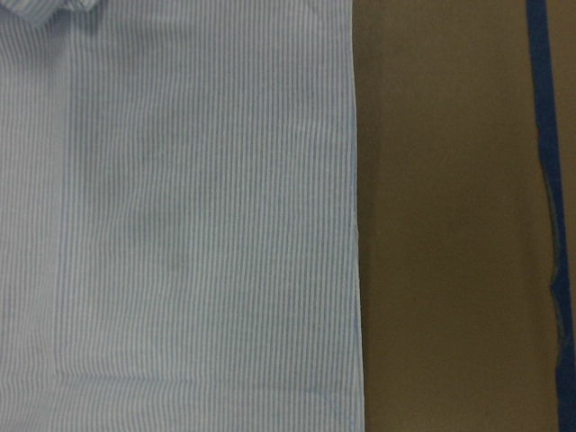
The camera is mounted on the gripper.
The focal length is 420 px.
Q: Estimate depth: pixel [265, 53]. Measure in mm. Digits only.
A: 213
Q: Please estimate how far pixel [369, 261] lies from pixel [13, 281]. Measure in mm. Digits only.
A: 186
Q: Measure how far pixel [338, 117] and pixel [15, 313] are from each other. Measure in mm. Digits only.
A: 197
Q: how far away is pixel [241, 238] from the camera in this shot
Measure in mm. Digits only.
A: 213
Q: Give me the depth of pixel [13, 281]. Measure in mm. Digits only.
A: 220
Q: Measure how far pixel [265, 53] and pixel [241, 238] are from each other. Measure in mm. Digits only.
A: 95
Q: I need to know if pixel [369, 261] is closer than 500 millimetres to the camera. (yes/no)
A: Yes
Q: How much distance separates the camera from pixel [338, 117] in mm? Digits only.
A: 209
